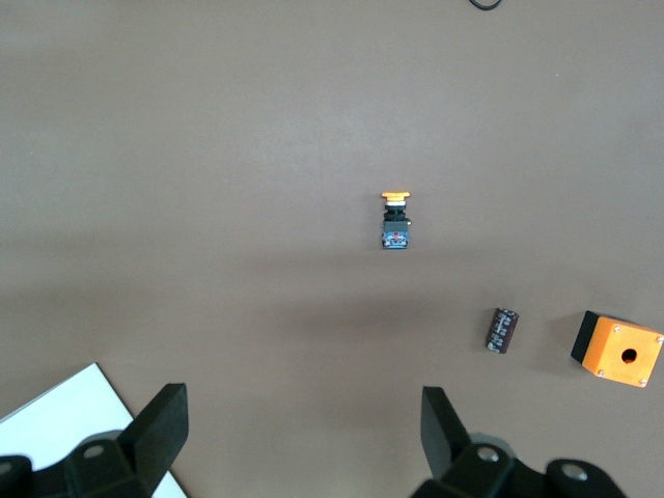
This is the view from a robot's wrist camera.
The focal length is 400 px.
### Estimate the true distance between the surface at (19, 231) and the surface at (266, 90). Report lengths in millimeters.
Just about 440 mm.

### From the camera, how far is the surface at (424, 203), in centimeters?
Its depth is about 58.4 cm.

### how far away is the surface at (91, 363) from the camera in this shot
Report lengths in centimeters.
64.4 cm from the camera.

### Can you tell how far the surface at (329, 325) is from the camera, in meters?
I'd say 0.618 m.

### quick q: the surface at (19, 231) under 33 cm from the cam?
No

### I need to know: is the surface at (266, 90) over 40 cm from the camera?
Yes

